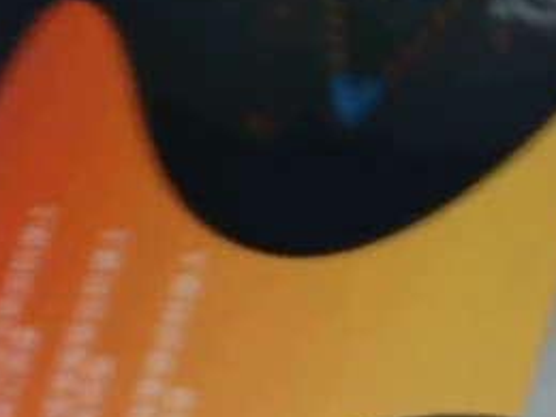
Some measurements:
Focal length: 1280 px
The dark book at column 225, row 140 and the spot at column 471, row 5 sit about 5 cm from each other.
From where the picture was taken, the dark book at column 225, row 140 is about 20 cm away.
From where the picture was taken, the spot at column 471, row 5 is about 17 cm away.
